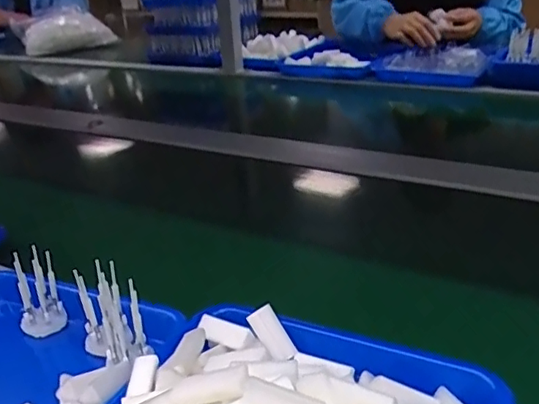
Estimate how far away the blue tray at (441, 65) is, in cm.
129.8
